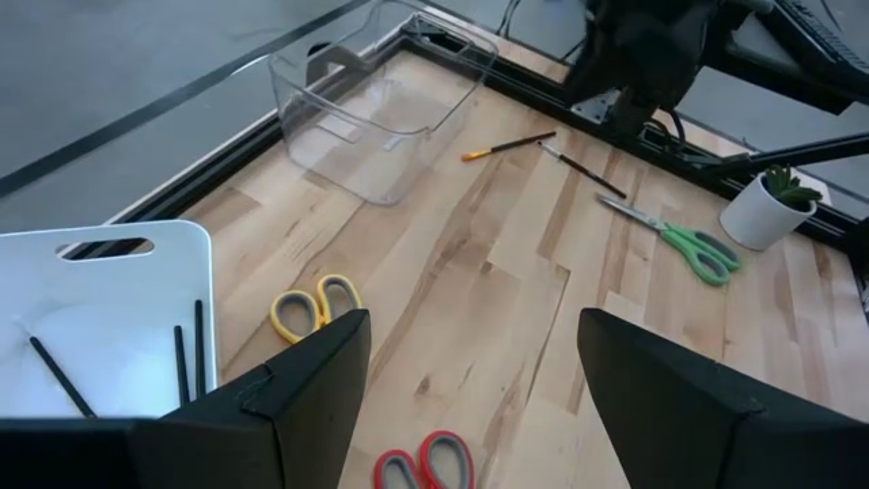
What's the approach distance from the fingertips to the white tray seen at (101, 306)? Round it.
Approx. 21 cm.
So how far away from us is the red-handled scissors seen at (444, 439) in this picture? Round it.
I'd estimate 33 cm.
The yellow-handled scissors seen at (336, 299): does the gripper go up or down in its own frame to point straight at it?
In the gripper's own frame, the vertical direction toward the yellow-handled scissors seen at (336, 299) is down.
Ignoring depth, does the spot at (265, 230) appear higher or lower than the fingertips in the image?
The spot at (265, 230) is higher in the image.
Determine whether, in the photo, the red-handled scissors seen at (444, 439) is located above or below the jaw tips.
In the photo, the red-handled scissors seen at (444, 439) is below the jaw tips.
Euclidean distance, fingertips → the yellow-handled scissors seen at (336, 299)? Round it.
The fingertips are 30 cm from the yellow-handled scissors seen at (336, 299).
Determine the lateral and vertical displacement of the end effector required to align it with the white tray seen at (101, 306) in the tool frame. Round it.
To line the gripper up with the white tray seen at (101, 306) in its own frame, it should move 27 cm left and 10 cm down.
